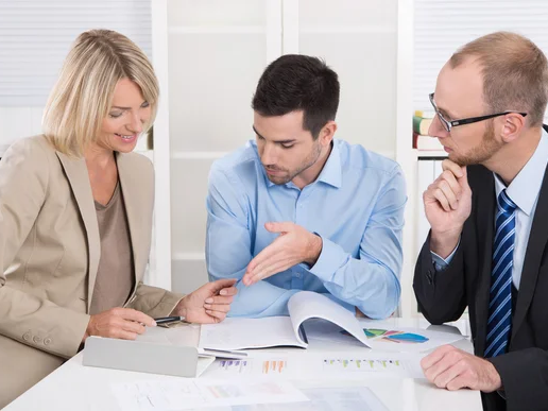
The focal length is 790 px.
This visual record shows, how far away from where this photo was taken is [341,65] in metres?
3.76

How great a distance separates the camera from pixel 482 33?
4242 mm

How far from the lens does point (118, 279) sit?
215 cm

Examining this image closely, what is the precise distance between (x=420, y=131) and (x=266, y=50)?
855mm

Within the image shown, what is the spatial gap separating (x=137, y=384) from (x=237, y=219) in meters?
0.85

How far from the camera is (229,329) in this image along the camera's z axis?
1874 mm

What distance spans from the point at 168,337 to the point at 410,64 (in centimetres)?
227

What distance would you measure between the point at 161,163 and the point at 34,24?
1.22m

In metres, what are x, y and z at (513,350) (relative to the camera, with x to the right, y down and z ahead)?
(0.52, 0.32, 1.71)

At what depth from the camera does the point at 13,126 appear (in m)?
4.32

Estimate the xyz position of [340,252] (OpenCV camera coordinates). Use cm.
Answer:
(17, 12, 205)

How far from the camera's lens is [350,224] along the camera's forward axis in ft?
7.49

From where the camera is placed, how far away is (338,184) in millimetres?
2308

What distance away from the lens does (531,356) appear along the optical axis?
155cm

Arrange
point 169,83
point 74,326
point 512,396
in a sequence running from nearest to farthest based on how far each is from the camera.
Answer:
1. point 512,396
2. point 74,326
3. point 169,83

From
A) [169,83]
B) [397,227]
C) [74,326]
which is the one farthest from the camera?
[169,83]

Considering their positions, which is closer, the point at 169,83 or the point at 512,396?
the point at 512,396

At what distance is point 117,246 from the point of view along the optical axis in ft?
7.06

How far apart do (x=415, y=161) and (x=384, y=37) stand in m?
0.61

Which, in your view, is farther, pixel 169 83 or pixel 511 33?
pixel 169 83

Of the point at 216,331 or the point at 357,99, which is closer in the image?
the point at 216,331

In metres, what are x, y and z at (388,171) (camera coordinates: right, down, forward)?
(0.34, -0.10, 2.35)

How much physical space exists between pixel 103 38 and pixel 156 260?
1.82 metres
